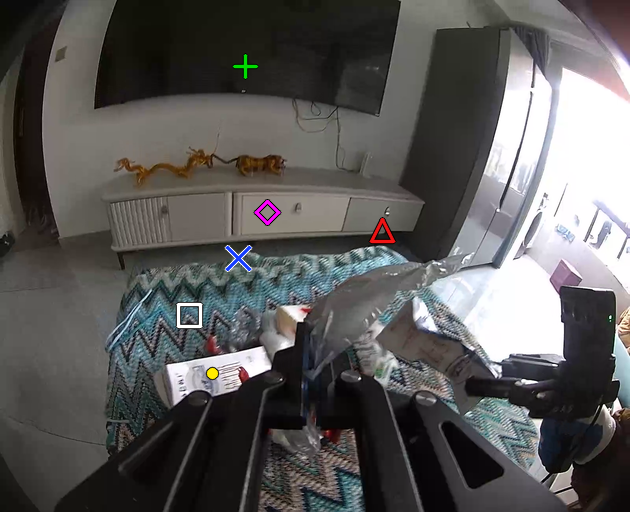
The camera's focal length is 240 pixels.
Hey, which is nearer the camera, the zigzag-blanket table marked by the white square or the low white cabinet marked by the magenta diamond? The zigzag-blanket table.
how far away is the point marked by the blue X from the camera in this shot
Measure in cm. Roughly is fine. About 46 cm.
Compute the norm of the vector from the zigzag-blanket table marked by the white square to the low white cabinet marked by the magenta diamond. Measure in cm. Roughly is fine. About 87 cm.
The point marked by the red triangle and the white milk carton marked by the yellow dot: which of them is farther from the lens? The point marked by the red triangle.
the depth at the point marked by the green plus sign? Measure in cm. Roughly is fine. About 83 cm.
